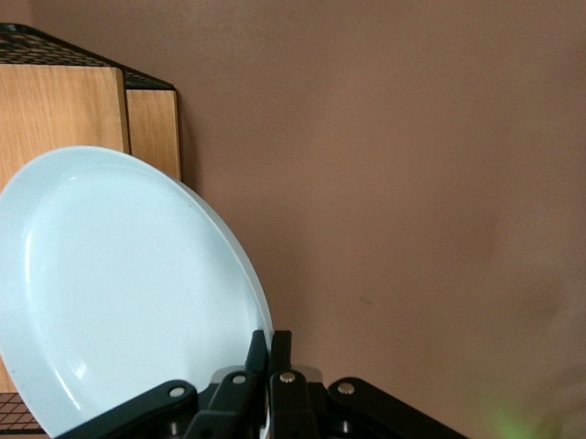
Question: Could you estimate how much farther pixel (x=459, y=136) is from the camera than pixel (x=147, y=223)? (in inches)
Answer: About 10.3 inches.

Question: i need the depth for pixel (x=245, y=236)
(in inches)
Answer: About 18.4 inches.

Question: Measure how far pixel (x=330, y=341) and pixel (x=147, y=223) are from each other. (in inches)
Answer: About 15.6 inches.

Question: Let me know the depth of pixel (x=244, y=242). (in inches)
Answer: About 18.4 inches.

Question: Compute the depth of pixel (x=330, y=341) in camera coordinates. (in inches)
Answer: About 20.0 inches.

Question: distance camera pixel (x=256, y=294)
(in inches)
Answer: About 6.1 inches.

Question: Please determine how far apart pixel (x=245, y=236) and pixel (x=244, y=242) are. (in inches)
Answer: About 0.3 inches.

